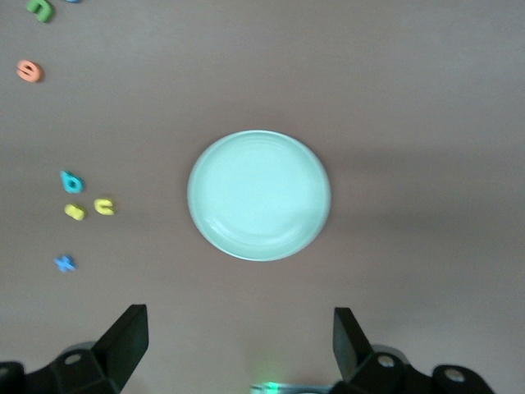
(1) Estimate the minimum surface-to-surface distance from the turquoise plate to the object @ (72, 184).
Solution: 166 mm
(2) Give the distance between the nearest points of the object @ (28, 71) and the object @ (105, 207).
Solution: 178 mm
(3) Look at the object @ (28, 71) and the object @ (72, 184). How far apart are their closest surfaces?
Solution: 126 mm
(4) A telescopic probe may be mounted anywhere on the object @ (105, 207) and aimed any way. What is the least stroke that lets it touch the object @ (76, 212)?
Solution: 19 mm
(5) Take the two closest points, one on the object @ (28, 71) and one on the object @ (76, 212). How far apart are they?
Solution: 178 mm
